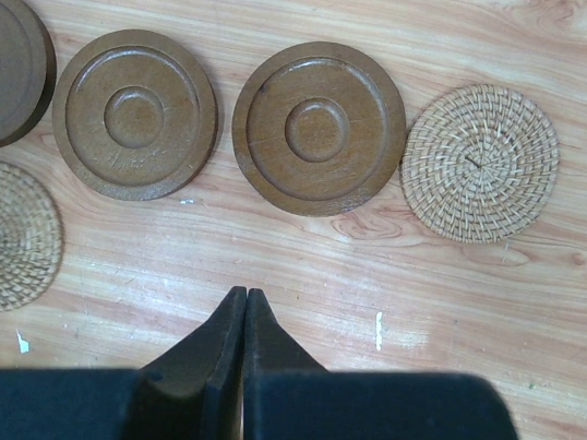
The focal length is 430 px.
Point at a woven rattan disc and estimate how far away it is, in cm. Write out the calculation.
Position in the image: (480, 164)
Opposite edges: (458, 240), (502, 87)
Size in pixels = sqrt((502 - 458)^2 + (240 - 87)^2) = 159 px
Real size ≈ 10.1 cm
Distance = focal length * real size / size in pixels = 430 * 10.1 / 159 = 27.3 cm
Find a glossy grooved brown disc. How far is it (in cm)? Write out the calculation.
Position in the image: (320, 121)
Opposite edges: (232, 129), (405, 129)
Size in pixels = 405 - 232 = 173 px
Real size ≈ 10.9 cm
Distance = focal length * real size / size in pixels = 430 * 10.9 / 173 = 27.1 cm
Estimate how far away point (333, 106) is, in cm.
27.1
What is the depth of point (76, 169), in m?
0.28
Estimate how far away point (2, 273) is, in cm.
30.1
